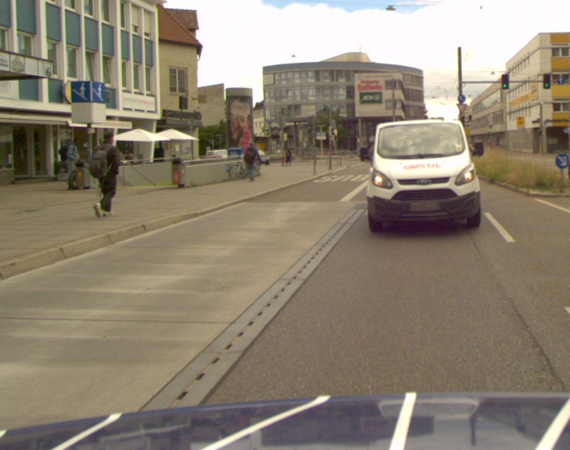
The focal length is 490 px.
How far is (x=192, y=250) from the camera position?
28.4 feet

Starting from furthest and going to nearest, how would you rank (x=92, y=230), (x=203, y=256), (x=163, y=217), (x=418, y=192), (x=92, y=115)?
(x=92, y=115) → (x=163, y=217) → (x=92, y=230) → (x=203, y=256) → (x=418, y=192)

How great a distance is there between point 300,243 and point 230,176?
13548mm

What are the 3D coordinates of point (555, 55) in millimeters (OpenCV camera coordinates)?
(35239, -21759, 55912)

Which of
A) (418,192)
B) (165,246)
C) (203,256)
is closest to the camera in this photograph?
(418,192)

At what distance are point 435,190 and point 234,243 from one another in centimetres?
362

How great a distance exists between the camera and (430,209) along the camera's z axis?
320 inches

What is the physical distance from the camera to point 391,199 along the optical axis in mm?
7713

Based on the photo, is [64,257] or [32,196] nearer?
[64,257]

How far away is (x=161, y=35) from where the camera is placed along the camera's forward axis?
110 ft

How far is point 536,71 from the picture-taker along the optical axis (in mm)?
55249

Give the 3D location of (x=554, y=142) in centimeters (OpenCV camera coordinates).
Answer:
(3526, -1031, 5771)

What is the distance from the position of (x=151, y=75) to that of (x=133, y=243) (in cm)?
2331

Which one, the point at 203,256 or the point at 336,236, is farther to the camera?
the point at 336,236

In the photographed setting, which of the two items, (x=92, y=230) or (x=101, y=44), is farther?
(x=101, y=44)

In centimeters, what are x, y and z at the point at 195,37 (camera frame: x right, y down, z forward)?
(-584, -1296, 3517)

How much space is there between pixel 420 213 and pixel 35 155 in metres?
20.5

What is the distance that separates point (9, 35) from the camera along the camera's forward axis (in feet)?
69.0

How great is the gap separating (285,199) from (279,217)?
3.87 metres

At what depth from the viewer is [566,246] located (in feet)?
22.2

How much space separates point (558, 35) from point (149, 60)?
47.2 metres

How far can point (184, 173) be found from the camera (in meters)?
18.0

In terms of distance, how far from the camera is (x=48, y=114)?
2358 centimetres
